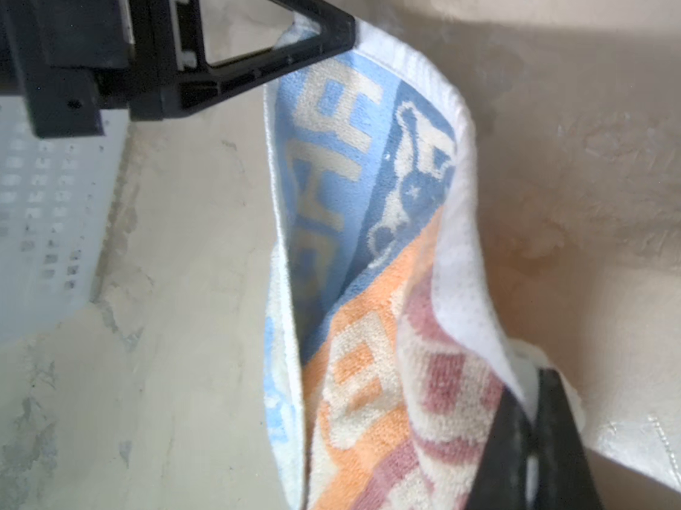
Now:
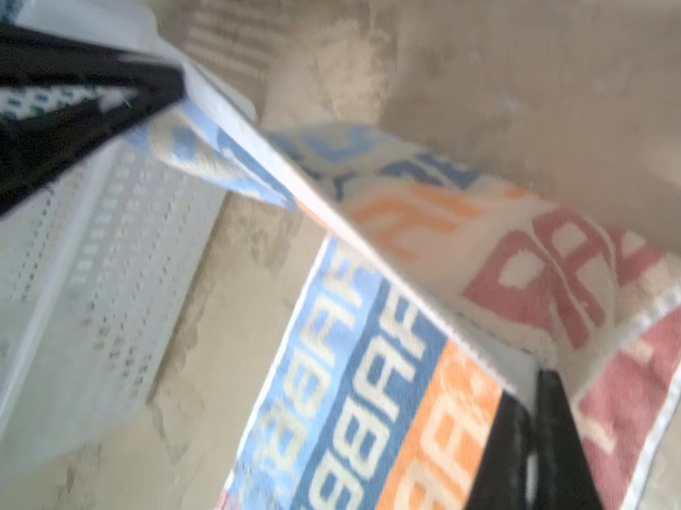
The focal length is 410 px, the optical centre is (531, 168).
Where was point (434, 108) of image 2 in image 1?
out of view
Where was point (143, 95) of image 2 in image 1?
moved
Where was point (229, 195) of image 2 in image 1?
hidden
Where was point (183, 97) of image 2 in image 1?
moved
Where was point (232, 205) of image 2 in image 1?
hidden
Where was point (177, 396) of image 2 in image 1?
[124, 284]
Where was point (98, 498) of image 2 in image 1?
[58, 416]
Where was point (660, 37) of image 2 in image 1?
out of view
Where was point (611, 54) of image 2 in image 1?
out of view
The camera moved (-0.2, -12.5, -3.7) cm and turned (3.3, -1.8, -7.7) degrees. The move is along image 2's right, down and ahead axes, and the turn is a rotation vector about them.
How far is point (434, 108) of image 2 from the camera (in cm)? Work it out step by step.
In image 1: out of view, so can't triangulate
Depth by eye ≈ 29.8 cm
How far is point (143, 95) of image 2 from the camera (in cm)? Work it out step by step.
In image 1: it moved, so can't triangulate
Depth by eye ≈ 18.1 cm
